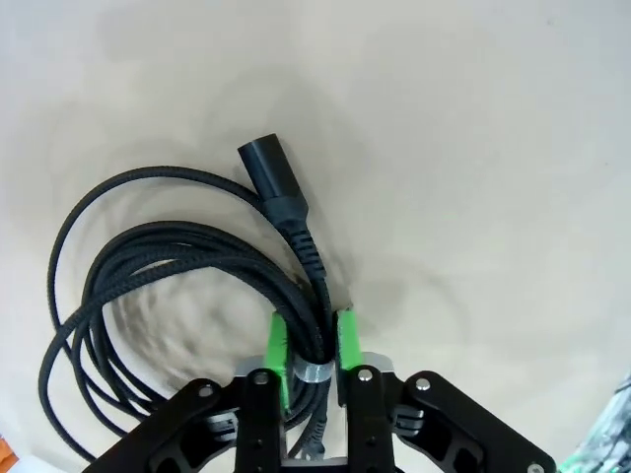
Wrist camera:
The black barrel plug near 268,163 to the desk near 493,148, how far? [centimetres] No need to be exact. 8 centimetres
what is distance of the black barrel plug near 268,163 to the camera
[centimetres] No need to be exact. 12 centimetres
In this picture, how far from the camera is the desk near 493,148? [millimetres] 122 millimetres
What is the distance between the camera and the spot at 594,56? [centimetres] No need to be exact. 10 centimetres
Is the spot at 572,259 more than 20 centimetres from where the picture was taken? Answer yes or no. No
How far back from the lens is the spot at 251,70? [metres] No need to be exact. 0.12 metres
